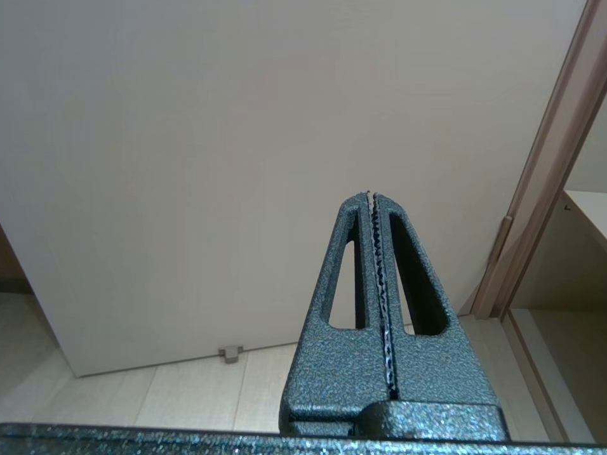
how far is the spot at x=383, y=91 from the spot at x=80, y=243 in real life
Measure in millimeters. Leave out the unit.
562

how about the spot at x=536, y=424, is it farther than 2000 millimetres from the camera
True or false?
false

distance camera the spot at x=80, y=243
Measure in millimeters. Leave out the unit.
713

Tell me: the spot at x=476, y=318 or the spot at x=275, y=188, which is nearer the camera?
spot at x=275, y=188

